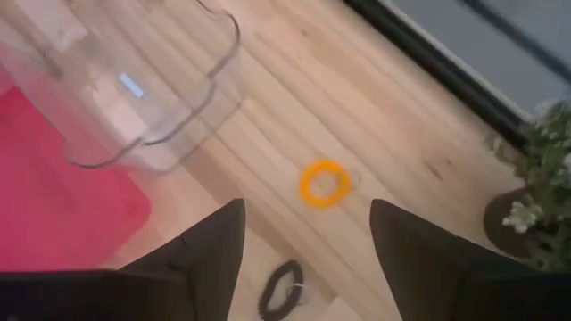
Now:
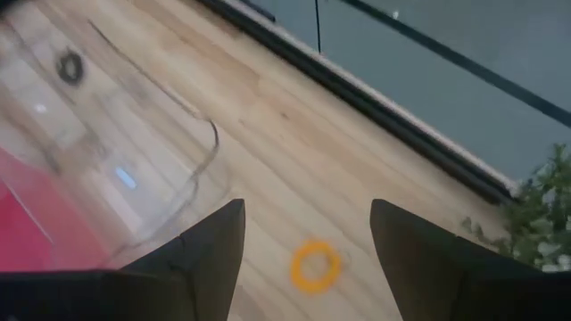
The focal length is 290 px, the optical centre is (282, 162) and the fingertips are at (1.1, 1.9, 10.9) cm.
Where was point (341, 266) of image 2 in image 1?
[350, 186]
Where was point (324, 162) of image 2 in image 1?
[340, 84]
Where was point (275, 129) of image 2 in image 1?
[293, 46]
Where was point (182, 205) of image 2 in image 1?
[190, 115]
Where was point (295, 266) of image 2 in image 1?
[304, 182]
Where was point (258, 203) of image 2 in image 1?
[269, 119]
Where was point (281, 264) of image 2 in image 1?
[289, 179]
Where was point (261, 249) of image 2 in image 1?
[270, 165]
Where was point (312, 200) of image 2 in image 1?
[326, 120]
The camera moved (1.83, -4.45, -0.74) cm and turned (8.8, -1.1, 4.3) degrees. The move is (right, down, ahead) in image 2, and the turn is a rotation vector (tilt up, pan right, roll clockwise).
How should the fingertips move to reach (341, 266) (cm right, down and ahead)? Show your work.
Same point in image 1: (350, 186)
Lens distortion: small
Corrected for the turn = (350, 186) rotated by (-8.8, 1.1, -4.3) degrees = (361, 226)
Disparity in y = 226 - 266 = -40 px
Pixels from centre = 226 - 162 = 64 px
Depth = (focal length * move down - pixels from centre * move ahead) / disparity = (290 * (-4.45) - 64 * (-0.74)) / (-40) = (-1290.5 - (-47.36)) / (-40) = -1243.14 / (-40) = 31.1 cm
Right of the camera = (x - centre x) * depth / focal length = (341 - 282) * 31.1 / 290 = 6.3 cm
Down from the camera = (y - centre y) * depth / focal length = (266 - 162) * 31.1 / 290 = 11.2 cm
Offset = (right, down, depth) - fingertips = (6.3, 11.2, 31.1) - (1.1, 1.9, 10.9) = (5.2, 9.3, 20.2) cm
Is that point where the fingertips would close? no
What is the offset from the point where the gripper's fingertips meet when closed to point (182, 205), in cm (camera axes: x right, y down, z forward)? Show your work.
Same point in image 1: (190, 115)
Lens distortion: small
Corrected for the turn = (190, 115) rotated by (-8.8, 1.1, -4.3) degrees = (196, 167)
Disparity in y = 167 - 205 = -38 px
Pixels from centre = 167 - 162 = 5 px
Depth = (focal length * move down - pixels from centre * move ahead) / disparity = (290 * (-4.45) - 5 * (-0.74)) / (-38) = (-1290.5 - (-3.7)) / (-38) = -1286.8 / (-38) = 33.9 cm
Right of the camera = (x - centre x) * depth / focal length = (182 - 282) * 33.9 / 290 = -11.7 cm
Down from the camera = (y - centre y) * depth / focal length = (205 - 162) * 33.9 / 290 = 5.0 cm
Offset = (right, down, depth) - fingertips = (-11.7, 5.0, 33.9) - (1.1, 1.9, 10.9) = (-12.8, 3.1, 23.0) cm
Is that point where the fingertips would close? no
